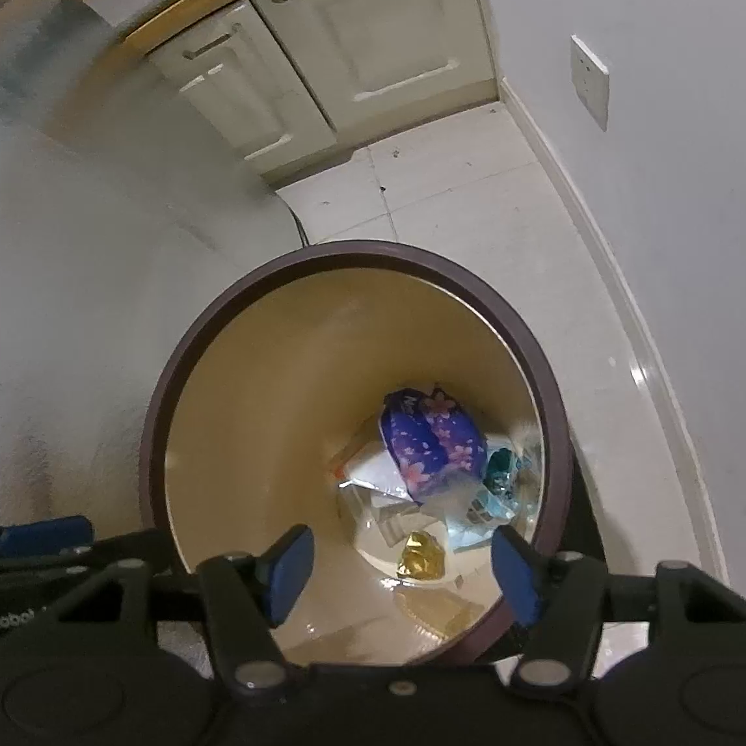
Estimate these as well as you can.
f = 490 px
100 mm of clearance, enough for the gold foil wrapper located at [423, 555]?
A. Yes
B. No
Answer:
A. Yes
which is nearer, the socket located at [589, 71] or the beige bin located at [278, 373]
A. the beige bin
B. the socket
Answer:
A. the beige bin
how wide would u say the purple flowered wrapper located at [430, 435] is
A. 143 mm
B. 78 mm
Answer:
B. 78 mm
